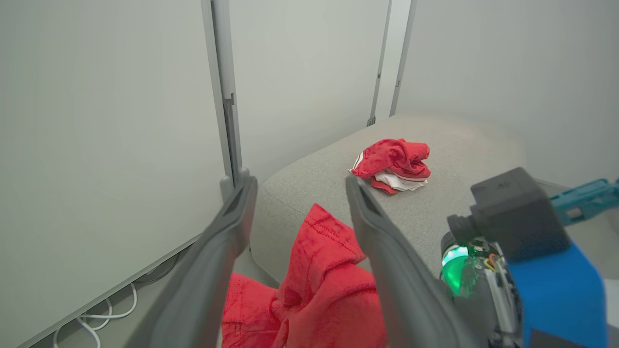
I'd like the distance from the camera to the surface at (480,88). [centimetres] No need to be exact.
About 112 centimetres
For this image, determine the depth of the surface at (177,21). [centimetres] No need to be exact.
About 53 centimetres
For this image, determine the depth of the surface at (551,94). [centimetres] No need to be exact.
About 97 centimetres
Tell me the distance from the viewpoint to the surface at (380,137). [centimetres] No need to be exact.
About 80 centimetres
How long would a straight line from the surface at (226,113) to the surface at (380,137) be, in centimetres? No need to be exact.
About 50 centimetres
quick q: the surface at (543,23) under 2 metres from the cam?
Yes
